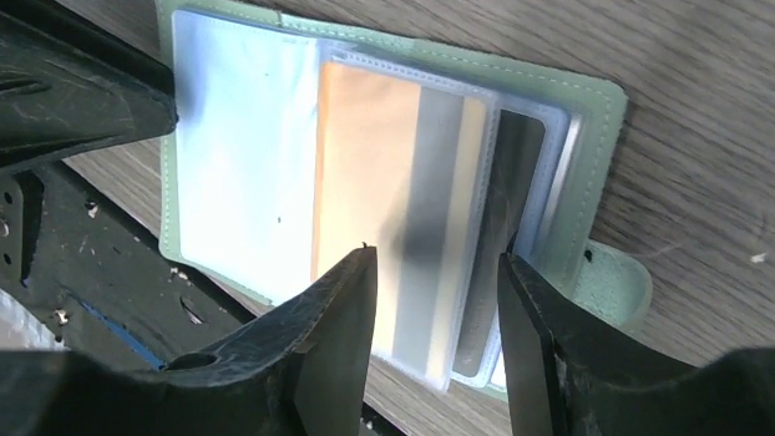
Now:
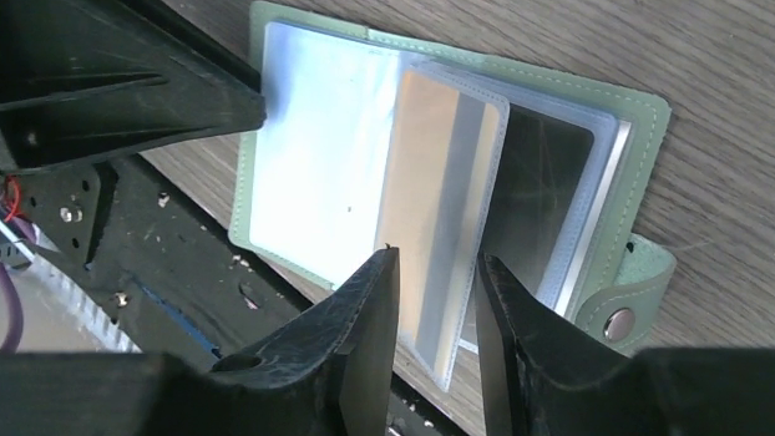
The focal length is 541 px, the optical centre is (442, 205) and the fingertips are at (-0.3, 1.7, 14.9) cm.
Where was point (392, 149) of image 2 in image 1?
[320, 150]
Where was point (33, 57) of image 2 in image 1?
out of view
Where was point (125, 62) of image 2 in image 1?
out of view
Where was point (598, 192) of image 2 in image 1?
[551, 194]
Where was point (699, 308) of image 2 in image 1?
[667, 320]
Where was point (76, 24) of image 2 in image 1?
out of view
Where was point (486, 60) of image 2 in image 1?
[415, 45]
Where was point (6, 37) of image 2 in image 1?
out of view
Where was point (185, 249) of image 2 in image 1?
[121, 262]
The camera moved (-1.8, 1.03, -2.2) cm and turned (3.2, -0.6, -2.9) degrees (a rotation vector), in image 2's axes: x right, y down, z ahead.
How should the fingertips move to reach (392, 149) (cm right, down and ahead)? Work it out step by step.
Same point in image 1: (320, 150)
Lens distortion: small
With the camera's turn undone = (320, 150) rotated by (-3.2, 0.6, 2.9) degrees = (329, 175)
Shift in x = 329 - 392 = -63 px
Pixels from centre = 329 - 442 = -113 px
Depth = (focal length * move right - pixels from centre * move ahead) / shift = (541 * (-1.8) - (-113) * (-2.2)) / (-63) = (-973.8 - 248.6) / (-63) = -1222.4 / (-63) = 19.4 cm
Right of the camera = (x - centre x) * depth / focal length = (392 - 442) * 19.4 / 541 = -1.8 cm
Down from the camera = (y - centre y) * depth / focal length = (149 - 205) * 19.4 / 541 = -2.0 cm
From the fingertips = (right, down, depth) - fingertips = (-1.8, -2.0, 19.4) - (-0.3, 1.7, 14.9) = (-1.5, -3.7, 4.5) cm
Is that point where the fingertips would close? no
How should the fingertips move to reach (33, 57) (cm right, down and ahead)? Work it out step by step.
Same point in image 1: out of view, so can't triangulate
Depth: about 16.2 cm
Right of the camera: about -12.5 cm
Down from the camera: about -4.5 cm
From the fingertips = (right, down, depth) - fingertips = (-12.5, -4.5, 16.2) - (-0.3, 1.7, 14.9) = (-12.2, -6.2, 1.3) cm
Is that point where the fingertips would close? no
